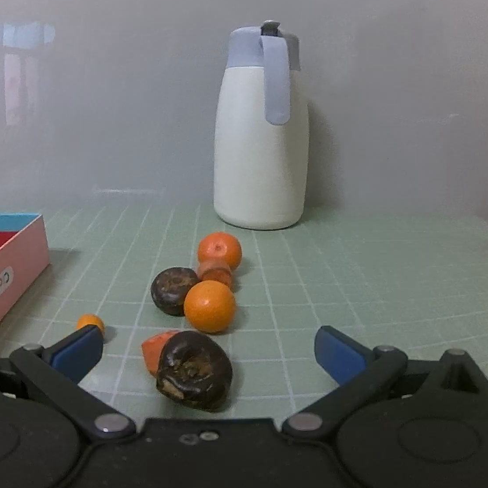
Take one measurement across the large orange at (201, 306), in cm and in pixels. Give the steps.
Physical span ≈ 3.6 cm
Opposite edges: (183, 306), (235, 306)
Apparent span = 235 - 183 = 52 px
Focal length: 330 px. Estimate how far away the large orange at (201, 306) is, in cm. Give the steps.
Distance from the camera = focal length × physical span / apparent span = 330 × 3.6 / 52 = 22.8 cm
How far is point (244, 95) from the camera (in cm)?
34.7
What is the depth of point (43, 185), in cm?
52.2
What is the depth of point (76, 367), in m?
0.104
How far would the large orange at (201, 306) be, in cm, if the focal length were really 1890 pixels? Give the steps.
Distance from the camera = focal length × physical span / apparent span = 1890 × 3.6 / 52 = 130.8 cm
